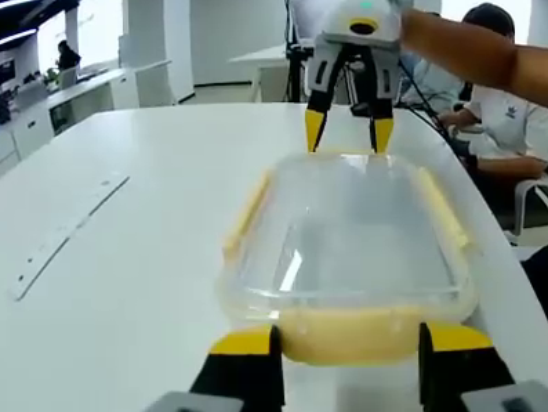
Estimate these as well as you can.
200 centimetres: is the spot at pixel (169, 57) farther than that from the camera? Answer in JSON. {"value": true}
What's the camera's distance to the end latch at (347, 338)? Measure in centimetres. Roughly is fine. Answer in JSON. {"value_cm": 11}
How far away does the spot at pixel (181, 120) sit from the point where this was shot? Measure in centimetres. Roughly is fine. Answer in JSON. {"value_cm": 72}
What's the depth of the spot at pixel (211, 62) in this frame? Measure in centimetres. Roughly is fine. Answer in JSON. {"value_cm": 454}
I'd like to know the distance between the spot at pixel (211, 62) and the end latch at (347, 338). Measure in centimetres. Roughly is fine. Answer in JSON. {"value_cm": 521}
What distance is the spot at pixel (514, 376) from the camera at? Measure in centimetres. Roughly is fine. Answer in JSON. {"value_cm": 14}
